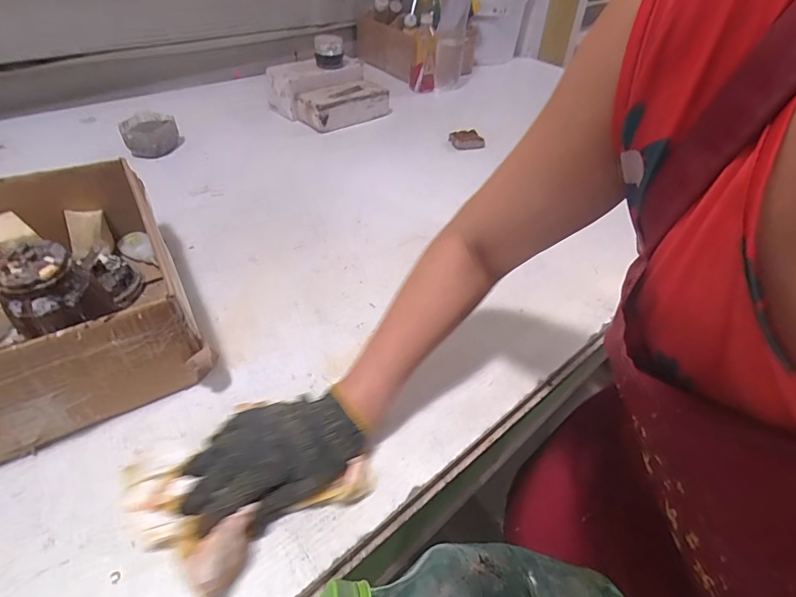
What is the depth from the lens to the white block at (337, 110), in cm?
97.9
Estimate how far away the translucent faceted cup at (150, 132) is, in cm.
83.3
